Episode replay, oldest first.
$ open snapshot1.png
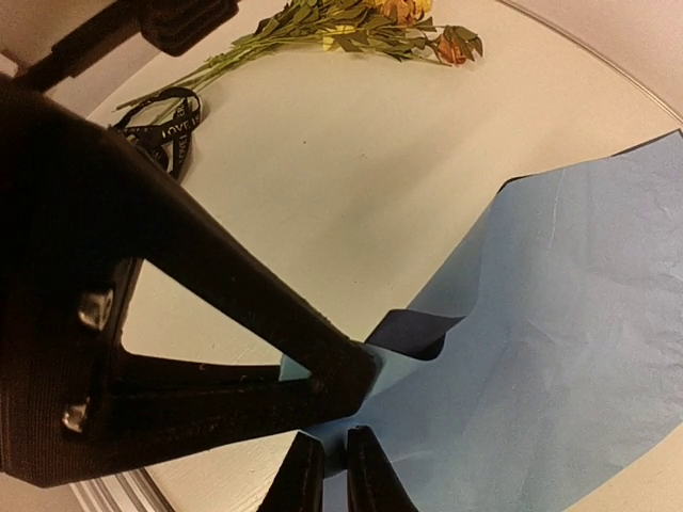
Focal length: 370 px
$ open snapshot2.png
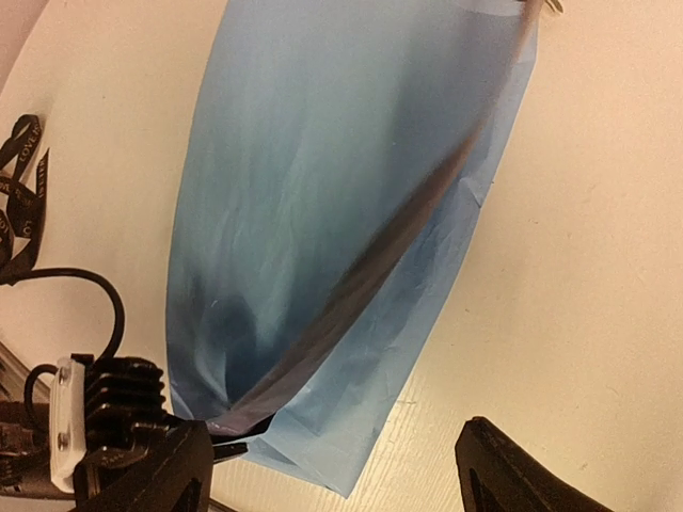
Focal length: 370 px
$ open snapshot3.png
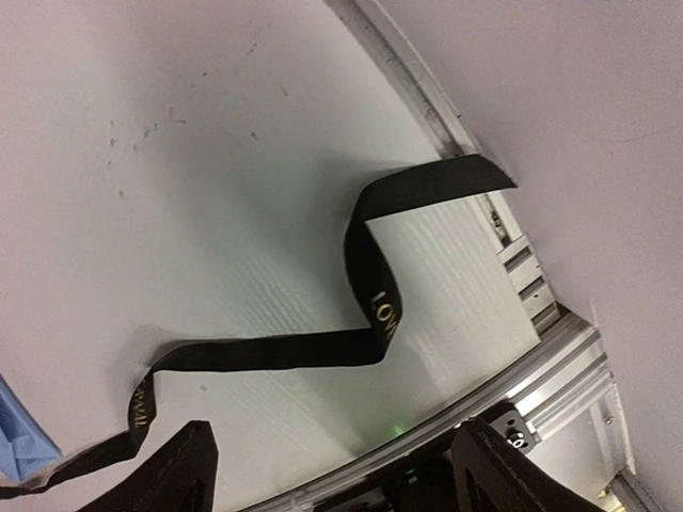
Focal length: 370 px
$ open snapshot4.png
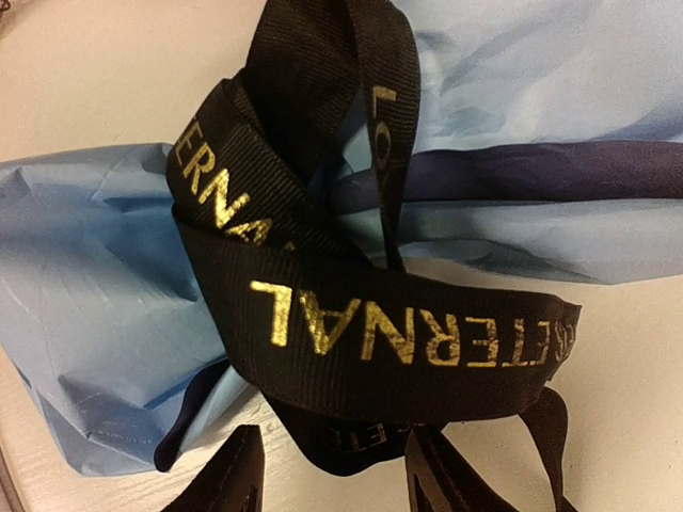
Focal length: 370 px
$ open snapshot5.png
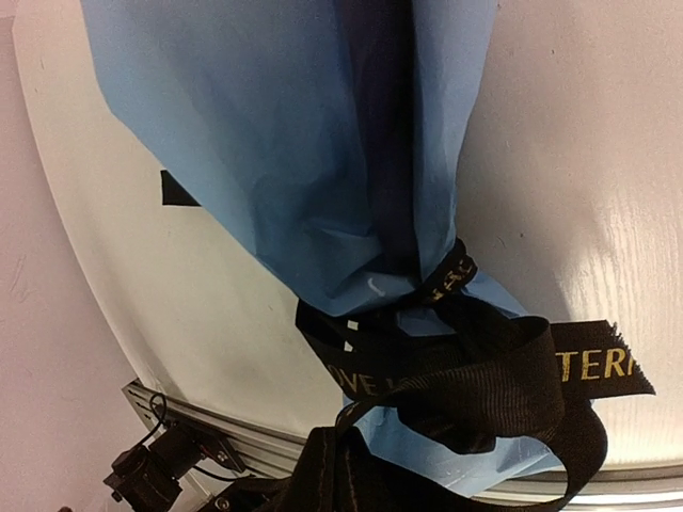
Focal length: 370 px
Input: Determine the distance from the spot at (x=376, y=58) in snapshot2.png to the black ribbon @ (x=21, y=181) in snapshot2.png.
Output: roughly 454mm
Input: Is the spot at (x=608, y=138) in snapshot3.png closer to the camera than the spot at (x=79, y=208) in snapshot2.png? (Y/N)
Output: Y
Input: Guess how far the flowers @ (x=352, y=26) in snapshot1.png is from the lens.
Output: roughly 368mm
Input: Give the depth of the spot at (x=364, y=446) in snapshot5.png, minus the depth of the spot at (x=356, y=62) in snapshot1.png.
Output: -314mm
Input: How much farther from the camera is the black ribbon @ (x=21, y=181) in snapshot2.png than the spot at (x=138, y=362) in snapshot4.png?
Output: 270mm
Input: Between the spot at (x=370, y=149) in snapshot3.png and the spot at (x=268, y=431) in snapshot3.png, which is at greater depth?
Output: the spot at (x=268, y=431) in snapshot3.png
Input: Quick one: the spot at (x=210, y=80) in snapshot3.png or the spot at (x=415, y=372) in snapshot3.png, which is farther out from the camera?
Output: the spot at (x=415, y=372) in snapshot3.png
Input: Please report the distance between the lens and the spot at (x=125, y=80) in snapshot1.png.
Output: roughly 477mm
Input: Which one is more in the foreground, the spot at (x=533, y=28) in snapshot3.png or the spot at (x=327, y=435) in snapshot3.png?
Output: the spot at (x=533, y=28) in snapshot3.png
